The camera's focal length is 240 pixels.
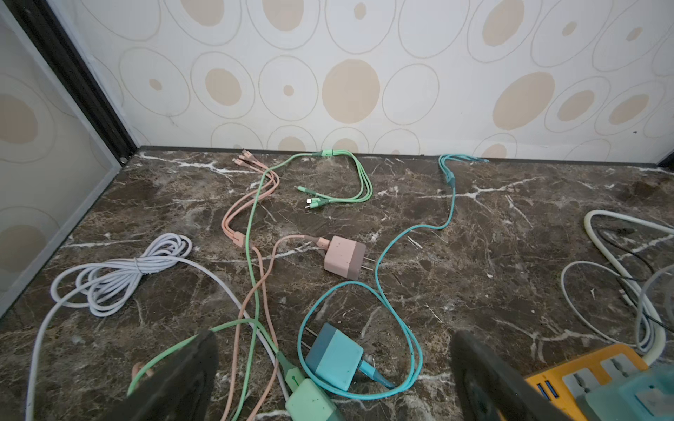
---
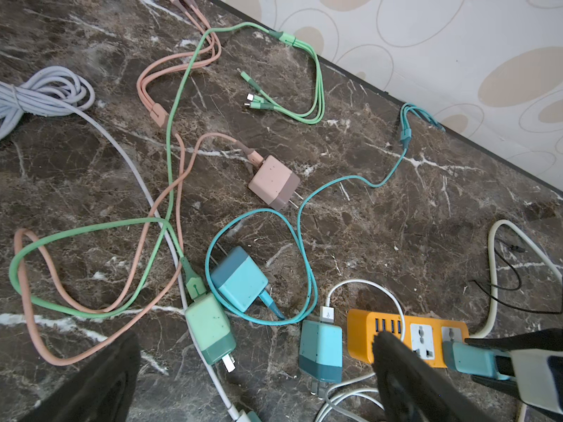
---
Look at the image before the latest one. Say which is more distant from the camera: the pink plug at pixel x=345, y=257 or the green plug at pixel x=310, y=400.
the pink plug
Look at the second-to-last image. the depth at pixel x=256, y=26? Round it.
approx. 35 cm
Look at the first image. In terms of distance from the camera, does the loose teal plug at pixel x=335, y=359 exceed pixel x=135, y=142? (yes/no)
no
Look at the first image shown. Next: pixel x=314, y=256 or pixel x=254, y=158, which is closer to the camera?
pixel x=314, y=256
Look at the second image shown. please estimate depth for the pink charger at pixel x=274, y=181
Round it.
approx. 26 cm
